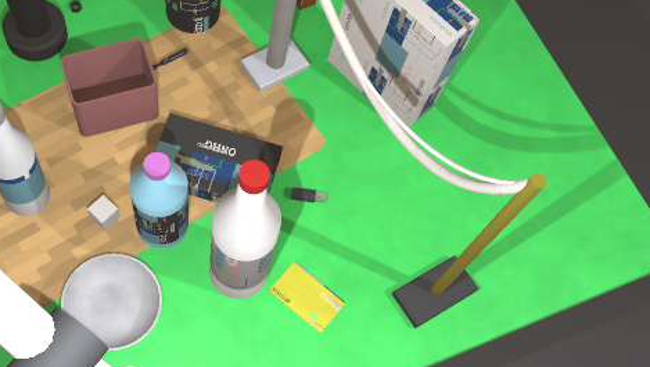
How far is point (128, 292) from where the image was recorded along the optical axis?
3.346ft

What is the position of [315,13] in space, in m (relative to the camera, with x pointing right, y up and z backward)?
(-0.016, 0.259, -1.248)

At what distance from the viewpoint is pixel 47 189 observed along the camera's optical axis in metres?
1.045

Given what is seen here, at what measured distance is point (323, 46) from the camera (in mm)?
1225

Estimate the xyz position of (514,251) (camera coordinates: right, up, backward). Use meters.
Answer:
(0.254, -0.092, -1.131)

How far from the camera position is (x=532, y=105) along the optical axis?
1233 mm

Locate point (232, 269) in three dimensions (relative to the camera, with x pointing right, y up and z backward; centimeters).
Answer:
(-10.8, -10.0, -94.1)

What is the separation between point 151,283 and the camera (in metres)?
1.013

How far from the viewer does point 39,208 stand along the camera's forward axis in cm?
104.3

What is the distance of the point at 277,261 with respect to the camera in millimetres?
1074

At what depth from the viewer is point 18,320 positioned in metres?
0.617

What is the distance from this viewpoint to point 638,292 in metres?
1.862
